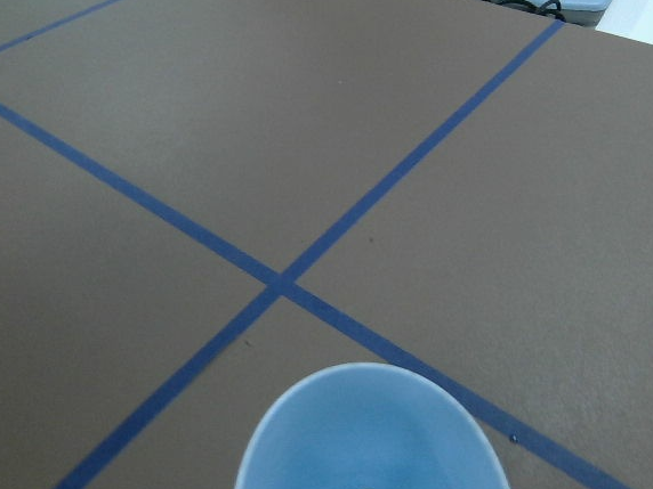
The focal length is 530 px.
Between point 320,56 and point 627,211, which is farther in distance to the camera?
point 320,56

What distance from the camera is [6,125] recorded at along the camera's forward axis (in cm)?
39.7

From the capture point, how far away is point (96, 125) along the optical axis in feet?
1.295

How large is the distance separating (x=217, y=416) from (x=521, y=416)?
13.5 cm

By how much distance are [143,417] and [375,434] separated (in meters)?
0.124

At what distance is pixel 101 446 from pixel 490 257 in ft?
0.717

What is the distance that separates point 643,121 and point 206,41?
369 mm

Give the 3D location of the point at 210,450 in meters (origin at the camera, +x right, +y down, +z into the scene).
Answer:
(-0.050, 0.089, 0.225)

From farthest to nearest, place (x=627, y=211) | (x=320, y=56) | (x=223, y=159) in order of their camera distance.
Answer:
(x=320, y=56), (x=223, y=159), (x=627, y=211)

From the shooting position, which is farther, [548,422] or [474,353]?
[474,353]

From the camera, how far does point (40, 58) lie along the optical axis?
47.0cm

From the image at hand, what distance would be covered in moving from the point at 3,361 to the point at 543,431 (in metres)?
0.256

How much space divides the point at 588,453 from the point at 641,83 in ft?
1.061

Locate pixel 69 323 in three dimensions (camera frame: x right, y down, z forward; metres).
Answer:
(-0.134, 0.041, 0.272)

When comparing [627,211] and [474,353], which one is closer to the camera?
[474,353]

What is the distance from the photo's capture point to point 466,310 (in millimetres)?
272

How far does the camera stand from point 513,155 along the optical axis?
359mm

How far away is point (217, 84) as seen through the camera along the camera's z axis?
431 millimetres

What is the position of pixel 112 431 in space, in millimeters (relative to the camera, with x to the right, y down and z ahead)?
(-95, 83, 232)

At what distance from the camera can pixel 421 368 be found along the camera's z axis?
0.250 meters

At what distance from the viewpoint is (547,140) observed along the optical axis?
0.371m

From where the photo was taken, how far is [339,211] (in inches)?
12.79

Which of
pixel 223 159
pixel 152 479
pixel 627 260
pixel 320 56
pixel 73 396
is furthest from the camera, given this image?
pixel 320 56
